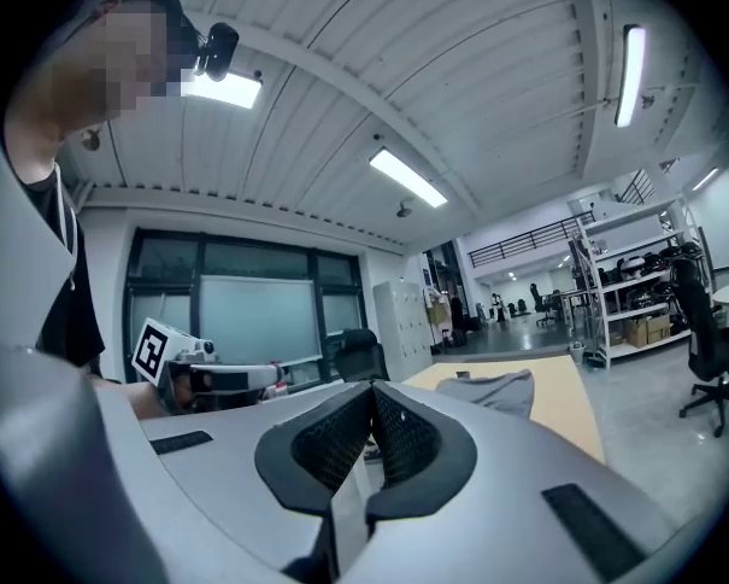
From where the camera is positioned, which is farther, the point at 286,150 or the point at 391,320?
the point at 391,320

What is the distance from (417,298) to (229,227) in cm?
321.7

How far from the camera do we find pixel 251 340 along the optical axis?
2.168m

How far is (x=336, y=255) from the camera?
341.4 centimetres

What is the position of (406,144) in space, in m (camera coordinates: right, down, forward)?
(0.419, -1.523, 1.550)

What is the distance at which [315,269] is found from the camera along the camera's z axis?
2968mm

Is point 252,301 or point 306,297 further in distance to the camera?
point 306,297

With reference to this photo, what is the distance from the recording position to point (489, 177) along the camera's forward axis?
2015mm

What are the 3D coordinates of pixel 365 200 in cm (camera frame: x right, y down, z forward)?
(1.1, -129.9, 244.4)

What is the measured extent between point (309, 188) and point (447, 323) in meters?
4.153

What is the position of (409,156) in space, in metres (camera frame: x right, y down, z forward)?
(0.479, -1.500, 1.710)

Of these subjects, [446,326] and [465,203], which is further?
[446,326]

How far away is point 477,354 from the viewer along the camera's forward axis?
3000 millimetres

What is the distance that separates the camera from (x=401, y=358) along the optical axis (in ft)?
8.836

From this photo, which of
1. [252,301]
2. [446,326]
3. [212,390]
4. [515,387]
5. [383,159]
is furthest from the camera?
[446,326]

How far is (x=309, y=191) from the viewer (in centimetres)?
208.9

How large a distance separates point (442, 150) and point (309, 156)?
56.54 inches

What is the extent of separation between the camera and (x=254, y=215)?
6.886 feet

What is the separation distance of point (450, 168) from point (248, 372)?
8.656ft

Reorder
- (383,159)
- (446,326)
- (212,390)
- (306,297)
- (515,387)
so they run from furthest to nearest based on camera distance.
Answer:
(446,326) → (306,297) → (383,159) → (515,387) → (212,390)

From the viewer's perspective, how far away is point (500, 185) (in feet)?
7.044

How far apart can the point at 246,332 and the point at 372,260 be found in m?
2.460

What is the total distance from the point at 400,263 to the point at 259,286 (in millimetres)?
2895
